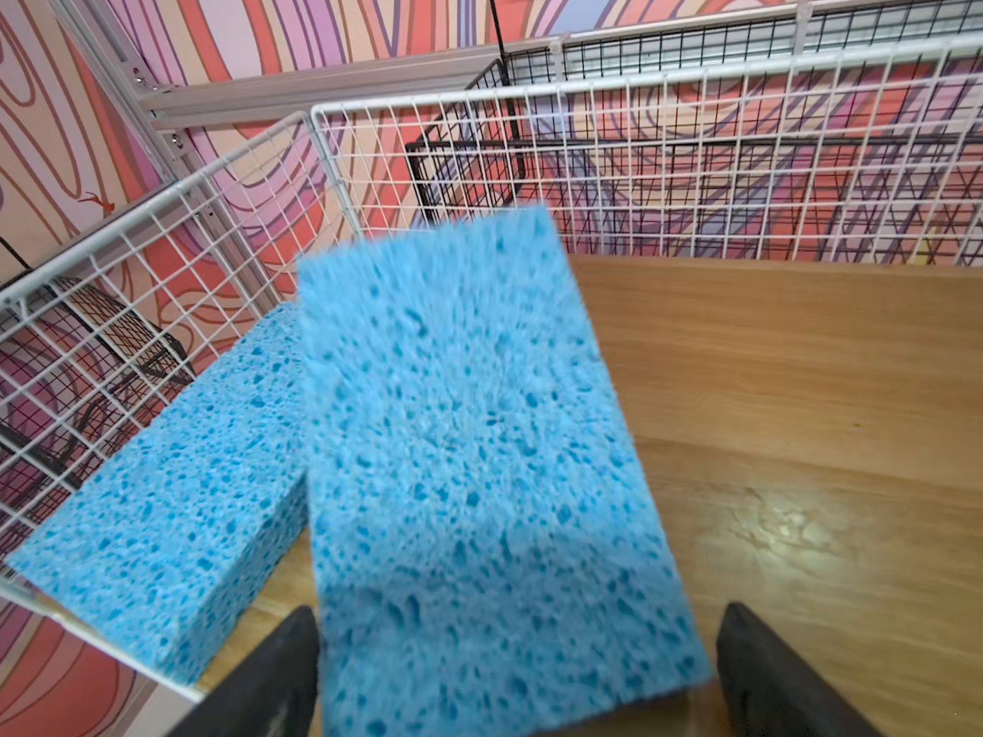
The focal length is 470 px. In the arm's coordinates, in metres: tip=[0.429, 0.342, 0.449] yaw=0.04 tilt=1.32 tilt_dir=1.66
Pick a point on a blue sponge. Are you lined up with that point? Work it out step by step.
Blue sponge: pixel (507, 613)
Spot straight below the gripper: (506, 629)
Error right in the image ≈ 0.002 m
Error up in the image ≈ 0.001 m
Image right, in the arm's axes = (cos(yaw), sin(yaw)) = (cos(0.04), sin(0.04)) = (0.999, 0.040)
Image up, in the arm's axes = (-sin(yaw), cos(yaw)) = (-0.040, 0.999)
Move = error right * image right + error up * image up = 0.002 * (0.999, 0.040) + 0.001 * (-0.040, 0.999) = (0.002, 0.001) m
Target = tip + move = (0.429, 0.342) + (0.002, 0.001) = (0.431, 0.343) m
Distance to move = sqrt(0.002^2 + 0.001^2) = 0.002 m
Lined up (within 0.02 m)? 0.002 < 0.02, so yes
